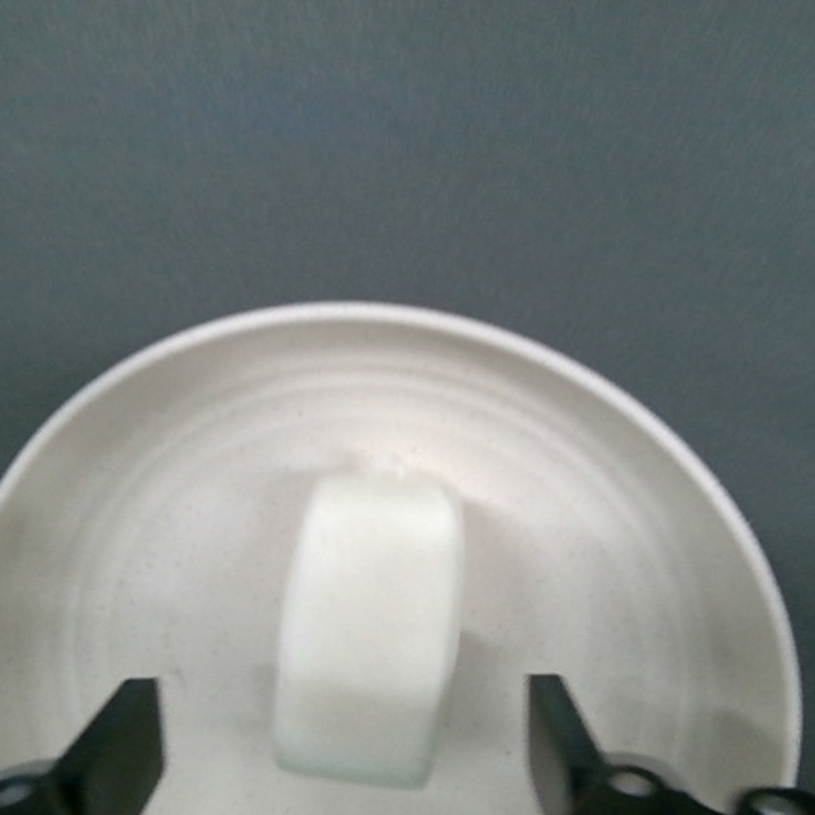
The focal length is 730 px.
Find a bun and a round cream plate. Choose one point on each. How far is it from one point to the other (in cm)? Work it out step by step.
Bun: at (368, 626), depth ≈ 15.6 cm
Round cream plate: at (124, 401), depth ≈ 16.5 cm
Difference across the image ≈ 7.4 cm
Depth difference = 16.5 − 15.6 = 0.9 cm
Total distance = √(difference across the image² + depth difference²) = √(7.4² + 0.9²) = 7.5 cm
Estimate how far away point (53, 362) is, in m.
0.189
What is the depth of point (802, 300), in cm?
16.4
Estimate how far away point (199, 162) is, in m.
0.173
